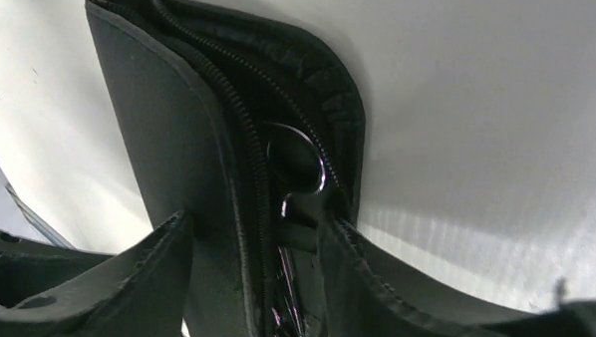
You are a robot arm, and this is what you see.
- Is point (129, 202) nearer to the camera than point (430, 150), or the other way round?
- In the depth comparison of point (430, 150) and point (129, 202), the closer one is point (430, 150).
- Is point (71, 20) nearer to the camera than point (18, 112), or the other way round?
- In the depth comparison of point (18, 112) and point (71, 20), the closer one is point (71, 20).
- Is point (9, 41) nearer to the camera than point (488, 135), or the other way round?
- In the depth comparison of point (488, 135) and point (9, 41), the closer one is point (488, 135).
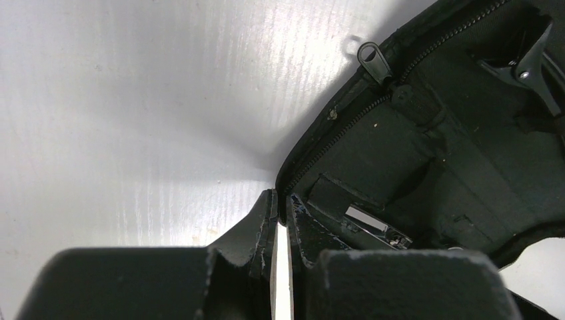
- Is point (537, 151) nearer to the camera than point (554, 37), or the other way round?
- In the depth comparison of point (554, 37) and point (537, 151), the closer one is point (554, 37).
- Is point (367, 17) nearer to the camera than point (440, 155), or the other way round?
- In the depth comparison of point (440, 155) and point (367, 17), the closer one is point (367, 17).
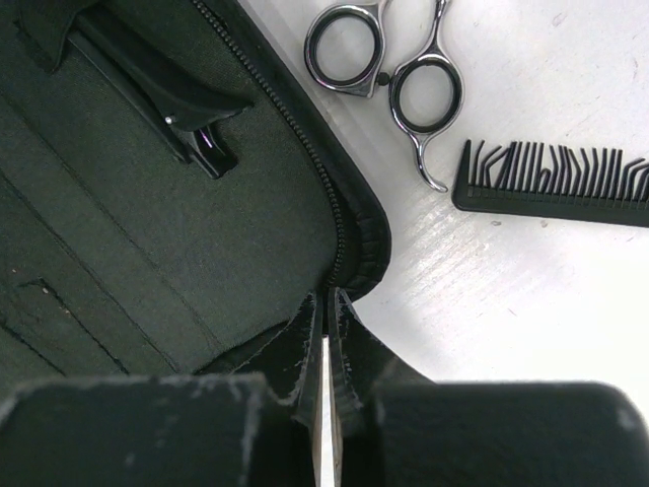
- Is point (632, 187) nearer to the camera than point (460, 357), or the other way round?
- In the depth comparison of point (460, 357) and point (632, 187), the closer one is point (632, 187).
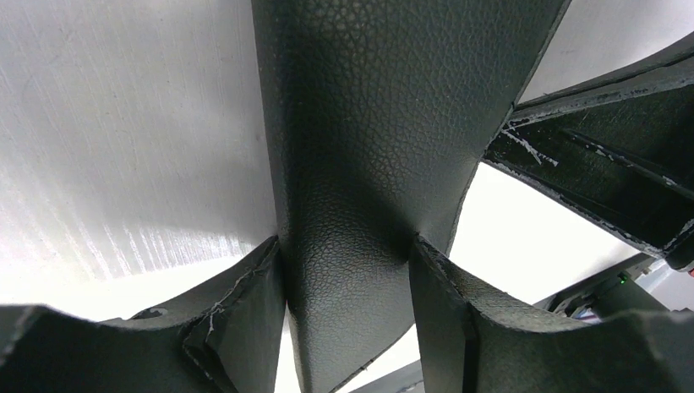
- Is point (481, 287) nearer to the camera than point (161, 144), or the other way round?
- In the depth comparison of point (161, 144) and point (481, 287), the closer one is point (481, 287).
